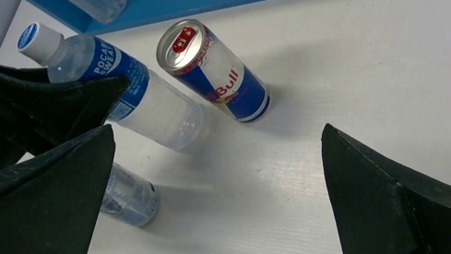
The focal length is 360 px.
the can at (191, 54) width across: 0.049 m
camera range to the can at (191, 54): 0.303 m
